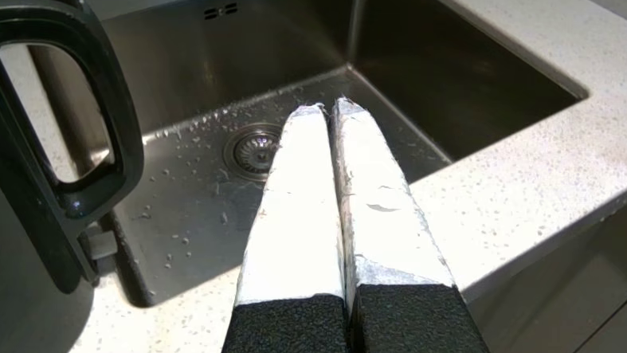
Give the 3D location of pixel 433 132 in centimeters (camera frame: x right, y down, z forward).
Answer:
(17.0, -6.4, 75.5)

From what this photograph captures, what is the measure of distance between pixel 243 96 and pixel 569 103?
0.427 m

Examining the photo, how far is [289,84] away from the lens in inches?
31.18

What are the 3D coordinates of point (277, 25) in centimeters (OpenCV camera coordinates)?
(-5.1, -21.1, 71.0)

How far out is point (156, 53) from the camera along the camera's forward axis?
0.630m

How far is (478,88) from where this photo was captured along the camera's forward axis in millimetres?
650

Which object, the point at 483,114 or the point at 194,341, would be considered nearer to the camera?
the point at 194,341

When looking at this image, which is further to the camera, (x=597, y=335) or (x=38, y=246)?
(x=597, y=335)

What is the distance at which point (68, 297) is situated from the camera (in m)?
0.316

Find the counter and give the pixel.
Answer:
(567, 117)

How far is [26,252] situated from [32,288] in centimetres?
2.7

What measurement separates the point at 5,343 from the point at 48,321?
27 mm

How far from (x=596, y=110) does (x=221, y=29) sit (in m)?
0.443

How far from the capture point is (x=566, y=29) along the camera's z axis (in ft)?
1.991

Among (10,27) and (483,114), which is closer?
(10,27)

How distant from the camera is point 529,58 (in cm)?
58.4

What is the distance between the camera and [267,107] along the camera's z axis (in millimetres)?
767

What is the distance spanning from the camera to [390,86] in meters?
0.791
